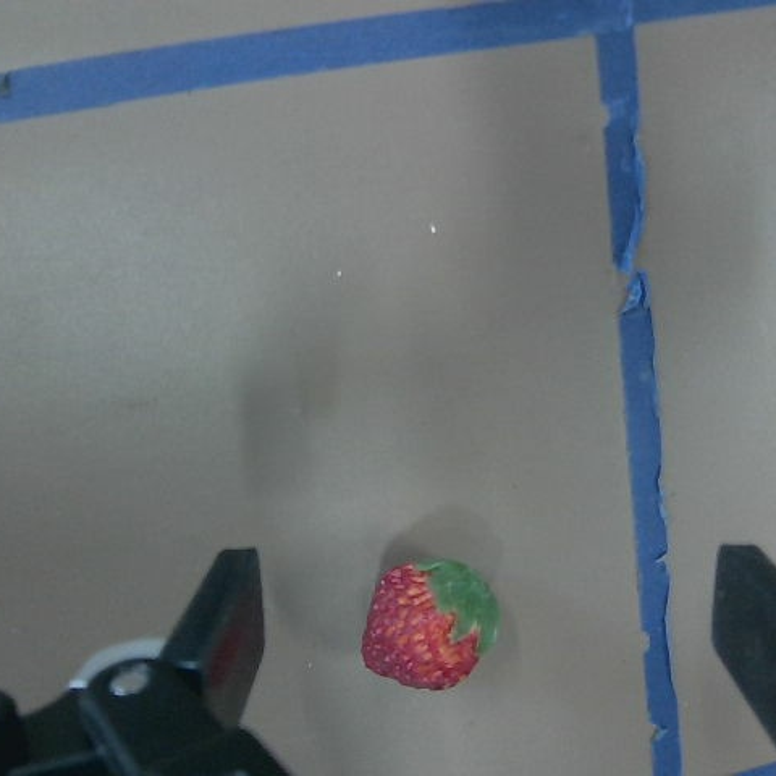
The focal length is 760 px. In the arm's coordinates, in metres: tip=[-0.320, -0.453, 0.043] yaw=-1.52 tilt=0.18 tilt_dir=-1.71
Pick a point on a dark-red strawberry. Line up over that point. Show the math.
Dark-red strawberry: pixel (430, 626)
Going straight down, the gripper lands at: (447, 490)
Gap right in the picture ≈ -0.009 m
Gap up in the picture ≈ -0.025 m
Picture right, in the arm's axes = (cos(yaw), sin(yaw)) = (cos(-1.52), sin(-1.52)) = (0.051, -0.999)
Picture up, in the arm's axes = (-sin(yaw), cos(yaw)) = (0.999, 0.051)
Move = gap right × picture right + gap up × picture up = -0.009 × (0.051, -0.999) + (-0.025) × (0.999, 0.051) = (-0.025, 0.008) m
New position = tip + move = (-0.320, -0.453) + (-0.025, 0.008) = (-0.345, -0.445) m
Distance to move = √((-0.025)² + 0.008²) = 0.026 m
Already lined up (within 0.02 m)? 0.026 ≥ 0.02, so no
